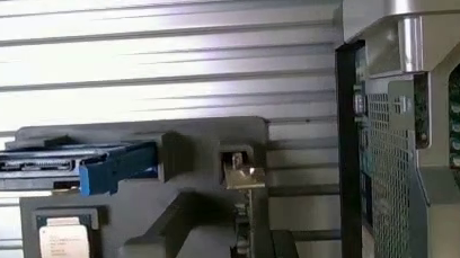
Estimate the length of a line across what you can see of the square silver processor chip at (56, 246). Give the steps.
Physical size ≈ 4.3 cm
Edges: (39, 248), (89, 244)
Size in the image = √((89 − 39)² + (248 − 244)²) = 50 px
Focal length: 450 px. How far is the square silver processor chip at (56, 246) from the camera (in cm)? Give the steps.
Depth = focal length × physical size ÷ size in the image = 450 × 4.3 ÷ 50 = 38.7 cm
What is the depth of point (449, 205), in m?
0.203
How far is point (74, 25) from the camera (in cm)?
38.3
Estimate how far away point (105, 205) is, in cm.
38.3
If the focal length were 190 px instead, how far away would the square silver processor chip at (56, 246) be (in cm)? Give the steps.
Depth = focal length × physical size ÷ size in the image = 190 × 4.3 ÷ 50 = 16.3 cm
